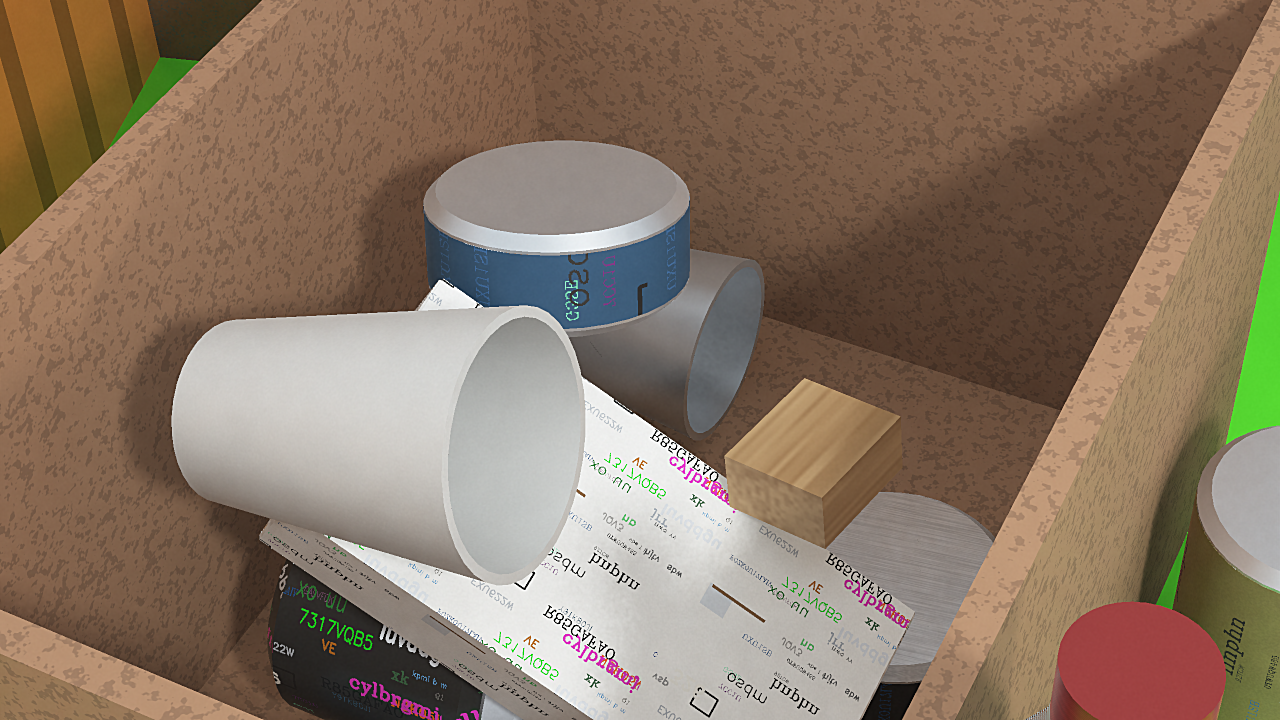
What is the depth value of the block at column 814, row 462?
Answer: Close to 27.1 inches.
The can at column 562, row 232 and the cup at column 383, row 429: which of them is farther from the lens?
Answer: It's the can.
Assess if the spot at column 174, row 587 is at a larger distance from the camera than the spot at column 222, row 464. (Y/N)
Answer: Y
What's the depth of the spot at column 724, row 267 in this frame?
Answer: I'd estimate 33.2 inches.
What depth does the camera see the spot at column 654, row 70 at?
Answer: Roughly 34.1 inches from the viewpoint.
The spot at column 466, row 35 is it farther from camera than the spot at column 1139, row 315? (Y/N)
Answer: Y
